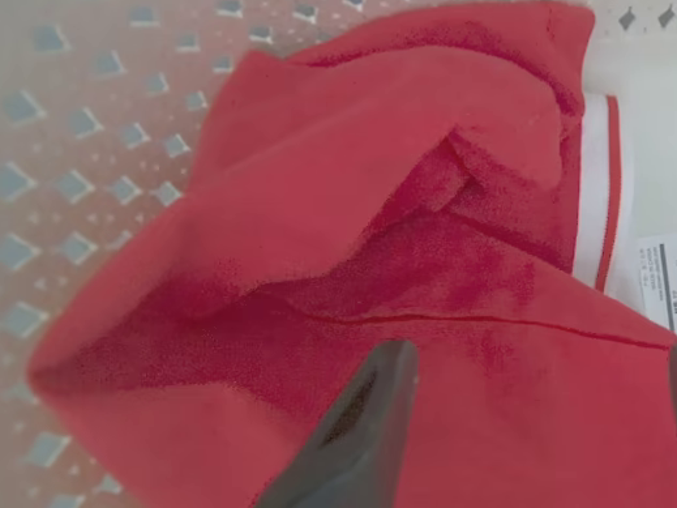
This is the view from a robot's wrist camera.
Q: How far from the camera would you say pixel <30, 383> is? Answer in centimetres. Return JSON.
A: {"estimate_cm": 14.3}
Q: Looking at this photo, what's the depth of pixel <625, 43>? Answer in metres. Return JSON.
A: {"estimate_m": 0.205}
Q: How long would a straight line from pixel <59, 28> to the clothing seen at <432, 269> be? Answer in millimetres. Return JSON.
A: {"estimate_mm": 99}
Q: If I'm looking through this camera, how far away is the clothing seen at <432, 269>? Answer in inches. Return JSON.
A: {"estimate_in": 7.3}
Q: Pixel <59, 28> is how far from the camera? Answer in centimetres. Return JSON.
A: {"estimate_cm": 14.5}
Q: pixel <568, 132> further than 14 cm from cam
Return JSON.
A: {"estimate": true}
